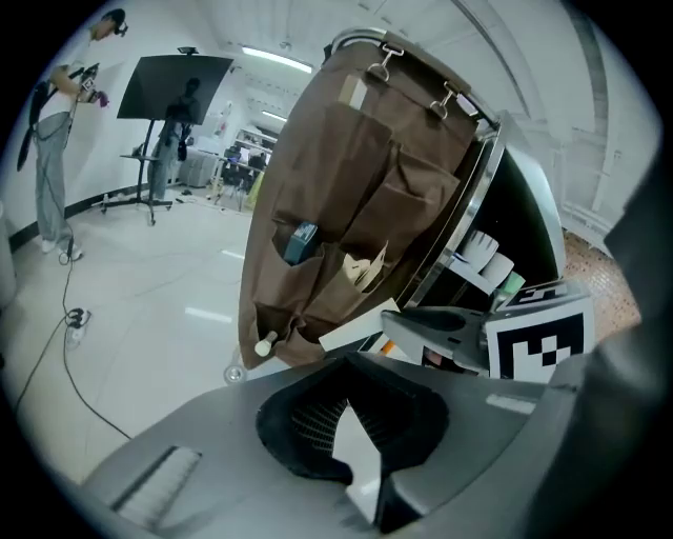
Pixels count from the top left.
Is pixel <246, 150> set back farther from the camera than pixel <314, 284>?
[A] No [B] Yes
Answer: B
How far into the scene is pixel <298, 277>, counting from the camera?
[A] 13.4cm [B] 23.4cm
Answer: B
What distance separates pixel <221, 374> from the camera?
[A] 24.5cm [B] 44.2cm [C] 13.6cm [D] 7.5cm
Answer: B
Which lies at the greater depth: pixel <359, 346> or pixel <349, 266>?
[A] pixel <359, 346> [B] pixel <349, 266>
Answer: A
